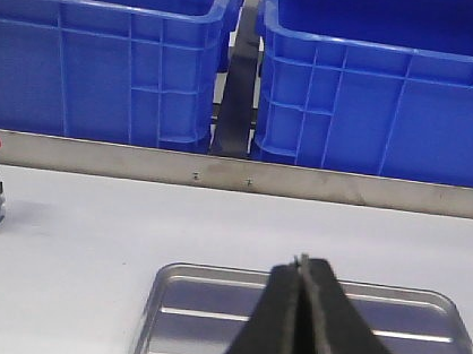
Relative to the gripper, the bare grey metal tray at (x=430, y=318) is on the right.
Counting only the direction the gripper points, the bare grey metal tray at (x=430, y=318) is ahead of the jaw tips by 26.7 cm.
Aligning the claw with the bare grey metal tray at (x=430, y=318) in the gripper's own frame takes 10.4 cm right and 20.5 cm down.
